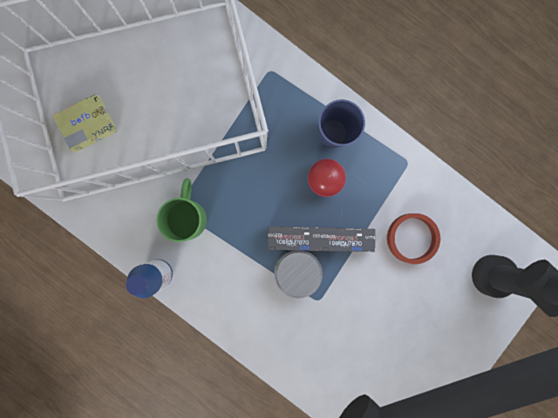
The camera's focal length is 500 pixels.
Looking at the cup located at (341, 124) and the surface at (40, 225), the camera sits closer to the cup located at (341, 124).
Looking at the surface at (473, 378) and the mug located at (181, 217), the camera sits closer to the surface at (473, 378).
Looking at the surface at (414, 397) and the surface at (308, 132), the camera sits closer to the surface at (414, 397).
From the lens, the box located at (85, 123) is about 0.877 m away.
